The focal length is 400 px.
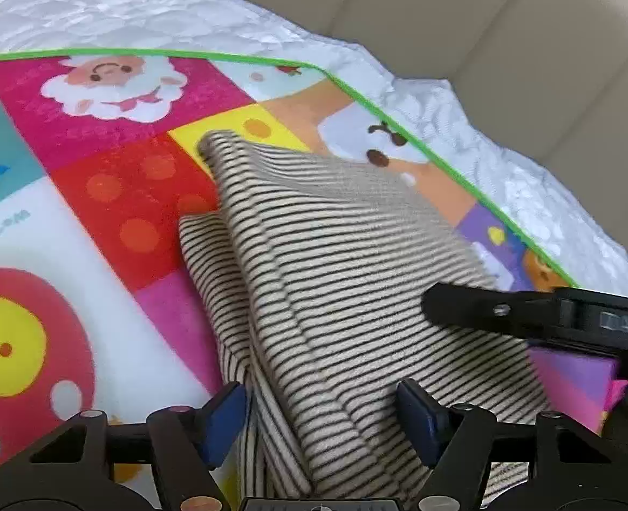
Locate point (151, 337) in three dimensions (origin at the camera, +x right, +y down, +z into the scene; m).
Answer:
(-0.081, 0.039, 0.185)

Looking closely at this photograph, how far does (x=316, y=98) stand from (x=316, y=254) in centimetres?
27.8

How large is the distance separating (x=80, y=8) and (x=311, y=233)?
1.501 ft

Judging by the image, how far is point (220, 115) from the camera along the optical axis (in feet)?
0.998

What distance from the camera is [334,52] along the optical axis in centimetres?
48.0

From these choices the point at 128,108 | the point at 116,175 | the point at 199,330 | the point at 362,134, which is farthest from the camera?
the point at 362,134

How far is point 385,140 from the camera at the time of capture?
370 mm

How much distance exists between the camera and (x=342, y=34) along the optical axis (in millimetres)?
514

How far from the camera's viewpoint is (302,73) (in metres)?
0.387

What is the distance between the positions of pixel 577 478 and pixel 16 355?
210 mm

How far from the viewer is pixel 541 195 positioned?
50.2cm

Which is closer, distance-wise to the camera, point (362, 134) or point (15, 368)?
point (15, 368)

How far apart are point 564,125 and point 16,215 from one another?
0.639 metres

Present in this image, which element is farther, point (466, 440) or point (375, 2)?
point (375, 2)

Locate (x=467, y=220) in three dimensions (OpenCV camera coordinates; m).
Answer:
(0.140, -0.034, 0.351)

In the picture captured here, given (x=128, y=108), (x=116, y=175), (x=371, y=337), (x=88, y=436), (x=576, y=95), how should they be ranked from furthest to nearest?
1. (x=576, y=95)
2. (x=128, y=108)
3. (x=116, y=175)
4. (x=371, y=337)
5. (x=88, y=436)

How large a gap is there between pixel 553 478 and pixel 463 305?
0.293 feet

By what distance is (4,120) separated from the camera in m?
0.217

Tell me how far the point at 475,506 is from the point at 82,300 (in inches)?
7.48

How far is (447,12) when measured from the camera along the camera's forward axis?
0.453 meters

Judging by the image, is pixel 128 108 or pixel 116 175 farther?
pixel 128 108

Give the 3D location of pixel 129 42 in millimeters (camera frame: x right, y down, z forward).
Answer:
(-185, -220, 336)

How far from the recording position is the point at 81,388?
15.3 centimetres
